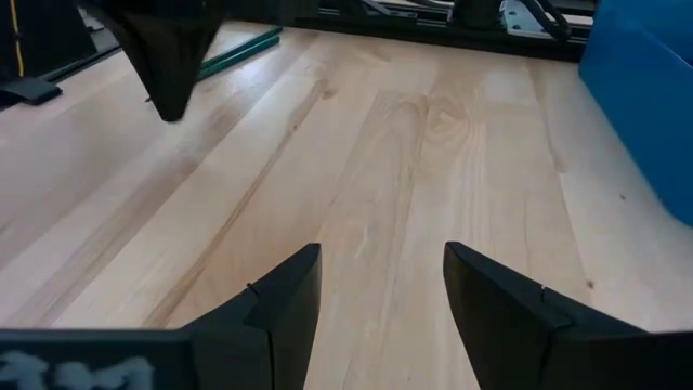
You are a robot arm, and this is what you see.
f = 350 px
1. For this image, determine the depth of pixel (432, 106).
11.6 in, roughly.
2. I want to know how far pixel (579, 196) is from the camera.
Roughly 8.6 in from the viewpoint.
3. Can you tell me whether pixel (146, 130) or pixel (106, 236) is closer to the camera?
That's pixel (106, 236).
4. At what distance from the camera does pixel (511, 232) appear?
It's 7.7 in away.
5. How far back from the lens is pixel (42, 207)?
That's 7.8 in.
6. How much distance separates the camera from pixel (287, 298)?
2.7 in from the camera.
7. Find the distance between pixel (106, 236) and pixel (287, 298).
Roughly 6.5 in.
